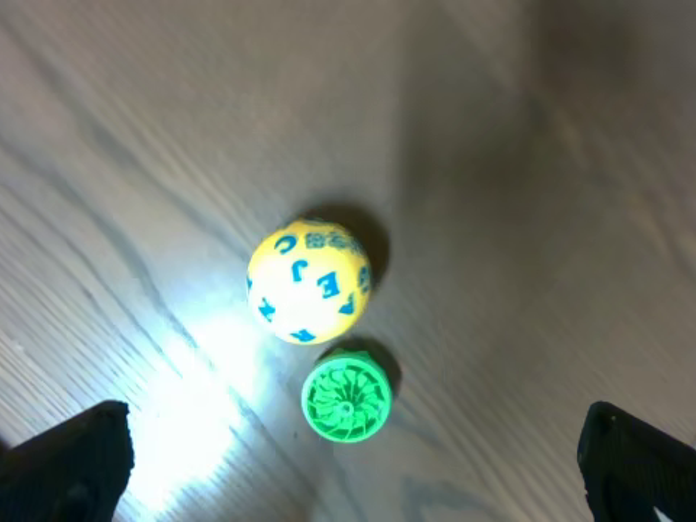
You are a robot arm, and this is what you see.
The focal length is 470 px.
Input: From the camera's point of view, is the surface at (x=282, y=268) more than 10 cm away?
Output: yes
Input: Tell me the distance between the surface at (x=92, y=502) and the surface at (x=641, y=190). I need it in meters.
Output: Just about 0.312 m.
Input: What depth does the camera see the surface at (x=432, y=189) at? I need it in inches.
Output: Around 11.2 in.
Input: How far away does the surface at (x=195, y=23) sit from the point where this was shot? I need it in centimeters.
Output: Depth: 27.9 cm.
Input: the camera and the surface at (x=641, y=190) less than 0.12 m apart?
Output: no
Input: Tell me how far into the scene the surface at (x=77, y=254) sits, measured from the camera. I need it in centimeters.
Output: Roughly 29.0 cm.
